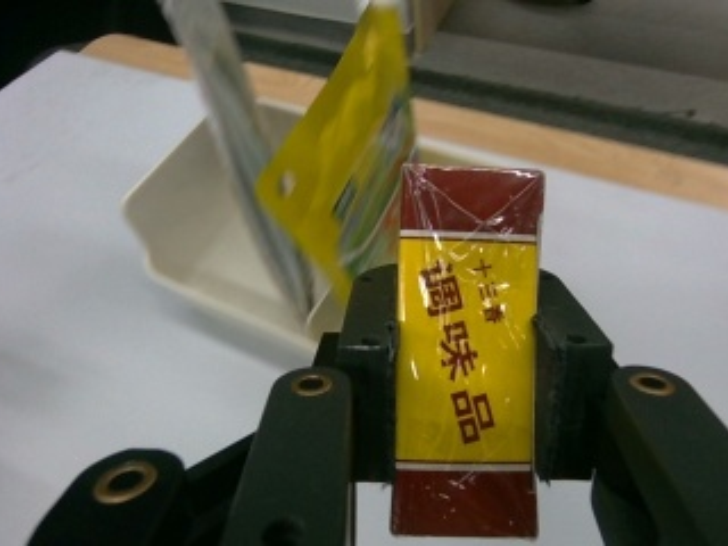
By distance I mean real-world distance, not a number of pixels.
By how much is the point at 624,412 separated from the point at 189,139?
0.35 m

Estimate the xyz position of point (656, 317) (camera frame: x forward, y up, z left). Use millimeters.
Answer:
(327, -31, -204)

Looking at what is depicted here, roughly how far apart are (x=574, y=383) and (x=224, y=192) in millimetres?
365

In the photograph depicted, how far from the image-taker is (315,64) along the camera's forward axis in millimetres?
1577

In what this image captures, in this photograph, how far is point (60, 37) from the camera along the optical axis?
59.41 inches

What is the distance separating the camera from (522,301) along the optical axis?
0.266ft

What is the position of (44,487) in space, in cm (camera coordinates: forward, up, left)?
(32.4, -13.4, 19.7)

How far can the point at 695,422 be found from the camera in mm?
58

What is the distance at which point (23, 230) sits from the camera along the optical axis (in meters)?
0.45

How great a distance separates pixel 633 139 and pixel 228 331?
1.23 metres

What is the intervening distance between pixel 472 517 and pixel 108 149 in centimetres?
52.3

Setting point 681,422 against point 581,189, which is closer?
point 681,422

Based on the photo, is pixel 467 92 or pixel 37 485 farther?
pixel 467 92

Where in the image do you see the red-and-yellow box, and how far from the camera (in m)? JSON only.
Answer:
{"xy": [469, 342], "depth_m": 0.081}

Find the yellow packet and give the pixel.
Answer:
[342, 171]

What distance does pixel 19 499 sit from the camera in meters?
0.32

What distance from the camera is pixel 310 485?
5.2 cm

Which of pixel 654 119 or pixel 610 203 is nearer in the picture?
pixel 610 203

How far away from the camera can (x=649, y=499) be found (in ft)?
0.17
